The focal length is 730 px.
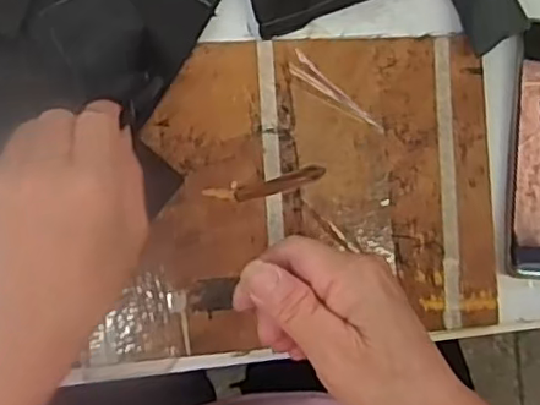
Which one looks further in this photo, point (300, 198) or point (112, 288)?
point (300, 198)

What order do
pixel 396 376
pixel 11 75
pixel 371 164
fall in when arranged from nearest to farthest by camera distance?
1. pixel 396 376
2. pixel 11 75
3. pixel 371 164

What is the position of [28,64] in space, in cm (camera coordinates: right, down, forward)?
(-12.9, -7.4, 39.2)

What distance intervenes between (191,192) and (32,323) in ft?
0.42

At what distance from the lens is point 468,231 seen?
0.45 meters

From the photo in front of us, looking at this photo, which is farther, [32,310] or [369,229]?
[369,229]

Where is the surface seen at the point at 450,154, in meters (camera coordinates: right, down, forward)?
(0.110, -0.029, 0.443)

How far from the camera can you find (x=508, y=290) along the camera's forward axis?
0.45 m

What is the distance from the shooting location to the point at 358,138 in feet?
1.42

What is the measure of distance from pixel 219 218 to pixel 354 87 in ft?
0.36

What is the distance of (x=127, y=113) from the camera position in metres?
0.36

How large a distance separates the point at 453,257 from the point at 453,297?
2.4 centimetres

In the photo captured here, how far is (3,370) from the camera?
31.8 centimetres

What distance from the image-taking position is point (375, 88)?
0.43 metres

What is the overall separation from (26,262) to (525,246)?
11.52 inches

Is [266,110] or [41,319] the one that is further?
[266,110]

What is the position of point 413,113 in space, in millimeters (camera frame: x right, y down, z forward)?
(87, -54, 438)

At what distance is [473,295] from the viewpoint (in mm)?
446

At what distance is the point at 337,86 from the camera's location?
1.410 feet

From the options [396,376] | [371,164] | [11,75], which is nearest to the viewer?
[396,376]

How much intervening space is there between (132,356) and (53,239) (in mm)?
126

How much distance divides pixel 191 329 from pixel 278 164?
106 mm

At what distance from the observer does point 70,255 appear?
1.046 feet
